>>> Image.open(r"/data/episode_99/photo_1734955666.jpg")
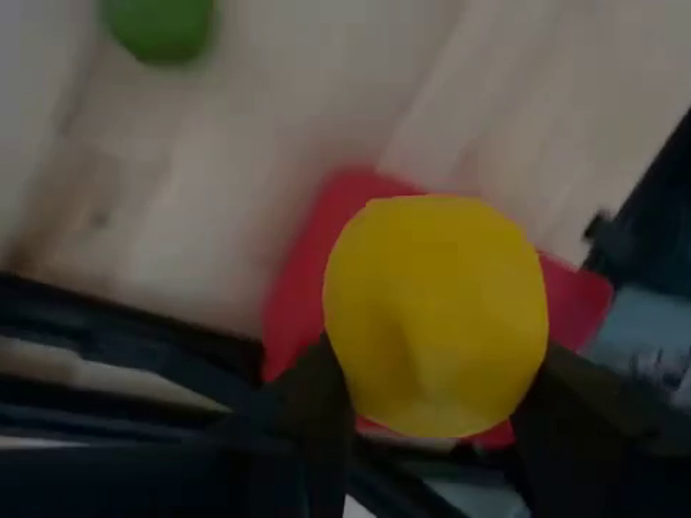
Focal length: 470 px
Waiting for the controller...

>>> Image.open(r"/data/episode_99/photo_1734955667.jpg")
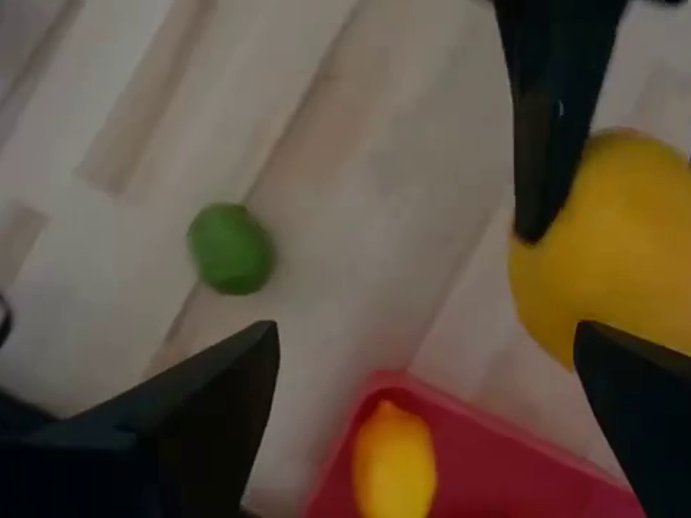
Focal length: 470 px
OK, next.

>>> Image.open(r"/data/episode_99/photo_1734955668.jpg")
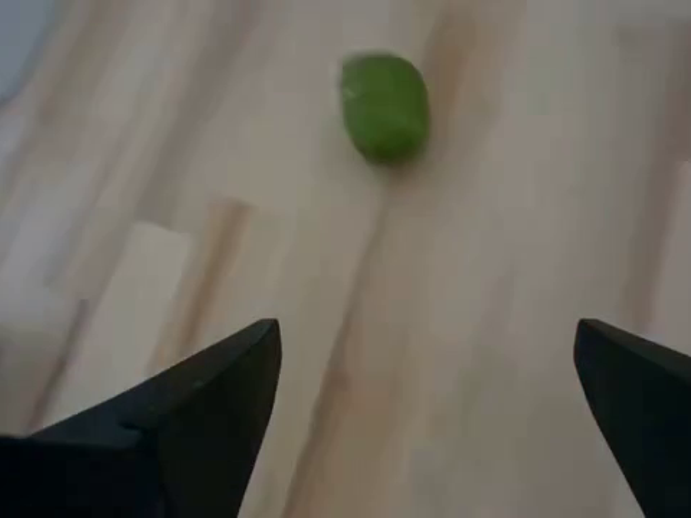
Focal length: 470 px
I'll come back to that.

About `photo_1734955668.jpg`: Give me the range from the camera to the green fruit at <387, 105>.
21.8 cm

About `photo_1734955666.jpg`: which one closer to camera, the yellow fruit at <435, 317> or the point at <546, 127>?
the yellow fruit at <435, 317>

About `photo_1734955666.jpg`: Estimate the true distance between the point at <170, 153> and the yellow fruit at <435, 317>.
18.9 cm

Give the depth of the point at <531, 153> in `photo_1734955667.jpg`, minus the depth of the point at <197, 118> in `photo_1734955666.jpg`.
-10.3 cm

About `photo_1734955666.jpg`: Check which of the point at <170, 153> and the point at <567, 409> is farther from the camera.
the point at <170, 153>

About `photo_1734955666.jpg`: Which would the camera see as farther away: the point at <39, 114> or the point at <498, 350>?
the point at <39, 114>

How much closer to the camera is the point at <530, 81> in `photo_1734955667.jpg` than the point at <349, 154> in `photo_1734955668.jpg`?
14.2 cm

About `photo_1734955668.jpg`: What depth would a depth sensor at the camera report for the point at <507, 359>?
21.7 cm

